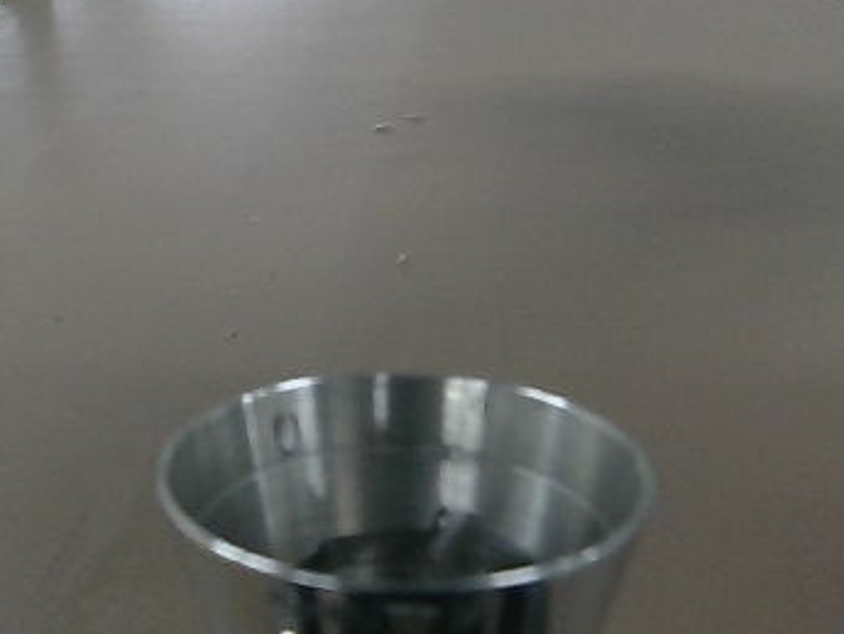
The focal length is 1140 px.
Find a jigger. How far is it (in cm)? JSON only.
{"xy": [409, 544], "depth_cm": 13.1}
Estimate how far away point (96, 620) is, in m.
0.38
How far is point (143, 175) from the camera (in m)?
0.76
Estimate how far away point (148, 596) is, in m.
0.39
